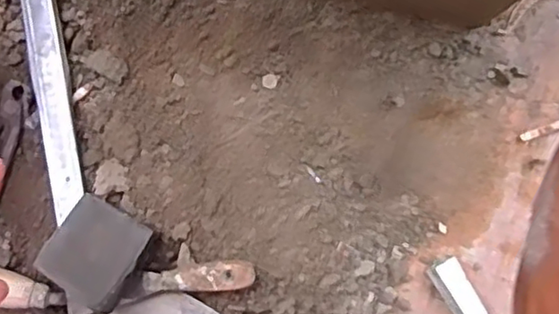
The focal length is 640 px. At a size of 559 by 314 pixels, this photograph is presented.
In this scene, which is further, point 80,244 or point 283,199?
point 283,199

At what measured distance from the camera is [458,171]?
28.69 inches

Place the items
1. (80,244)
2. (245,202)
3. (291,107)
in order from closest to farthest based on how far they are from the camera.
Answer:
1. (80,244)
2. (245,202)
3. (291,107)

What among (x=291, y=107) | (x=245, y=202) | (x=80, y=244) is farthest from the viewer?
(x=291, y=107)

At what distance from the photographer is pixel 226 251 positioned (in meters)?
0.59

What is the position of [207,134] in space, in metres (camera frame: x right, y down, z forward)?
(-0.073, -0.023, 0.645)

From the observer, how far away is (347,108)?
712 mm

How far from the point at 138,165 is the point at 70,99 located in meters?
0.09

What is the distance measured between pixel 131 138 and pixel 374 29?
0.30 meters

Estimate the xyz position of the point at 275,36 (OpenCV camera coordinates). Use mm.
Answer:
(-6, -132, 706)

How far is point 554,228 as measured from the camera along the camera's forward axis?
0.33 m

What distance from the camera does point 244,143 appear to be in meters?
0.66

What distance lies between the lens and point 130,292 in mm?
575

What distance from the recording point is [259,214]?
0.62 meters

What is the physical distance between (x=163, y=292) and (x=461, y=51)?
1.357 ft

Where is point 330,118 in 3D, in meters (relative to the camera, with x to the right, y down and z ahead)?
(0.054, -0.041, 0.704)

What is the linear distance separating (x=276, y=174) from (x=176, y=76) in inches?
5.72

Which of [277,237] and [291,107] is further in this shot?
[291,107]

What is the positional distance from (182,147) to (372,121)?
219mm

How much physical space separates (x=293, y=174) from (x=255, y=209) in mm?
63

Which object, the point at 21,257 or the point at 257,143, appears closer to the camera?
the point at 21,257

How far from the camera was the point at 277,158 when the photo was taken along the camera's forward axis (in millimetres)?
665

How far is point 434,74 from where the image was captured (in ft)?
2.40
